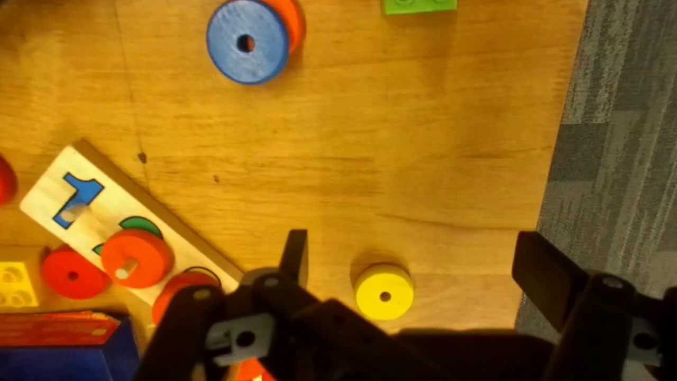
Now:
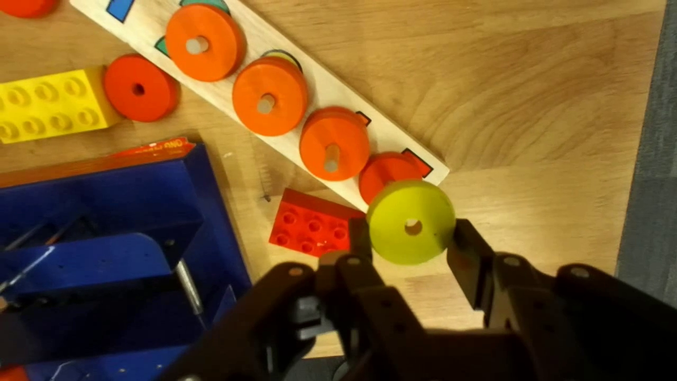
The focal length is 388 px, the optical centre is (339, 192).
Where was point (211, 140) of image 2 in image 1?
[138, 313]
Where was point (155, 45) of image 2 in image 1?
[93, 249]
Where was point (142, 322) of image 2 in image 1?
out of view
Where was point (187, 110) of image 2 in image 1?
[118, 289]
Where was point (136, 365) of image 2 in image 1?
out of view
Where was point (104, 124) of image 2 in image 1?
[35, 302]
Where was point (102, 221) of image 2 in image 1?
out of view
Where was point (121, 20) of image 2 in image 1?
[65, 227]
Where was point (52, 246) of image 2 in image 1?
out of view
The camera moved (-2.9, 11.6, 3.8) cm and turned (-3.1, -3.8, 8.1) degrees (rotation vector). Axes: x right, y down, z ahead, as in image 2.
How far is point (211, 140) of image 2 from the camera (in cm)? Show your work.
In image 1: (138, 313)
Lens distortion: small
Corrected for the turn = (138, 313) rotated by (3.1, 3.8, -8.1) degrees = (189, 311)
Shift in y = 311 - 140 = 171 px
Pixels from centre = 311 - 192 = 119 px
Depth = (focal length · move down - pixels from centre · move ahead) / shift = (388 · 11.6 - 119 · 3.8) / 171 = (4500.8 - 452.2) / 171 = 4048.6 / 171 = 23.7 cm
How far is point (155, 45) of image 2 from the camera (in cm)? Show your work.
In image 1: (93, 249)
Lens distortion: small
Corrected for the turn = (93, 249) rotated by (3.1, 3.8, -8.1) degrees = (138, 257)
Shift in y = 257 - 45 = 212 px
Pixels from centre = 257 - 192 = 65 px
Depth = (focal length · move down - pixels from centre · move ahead) / shift = (388 · 11.6 - 65 · 3.8) / 212 = (4500.8 - 247) / 212 = 4253.8 / 212 = 20.1 cm
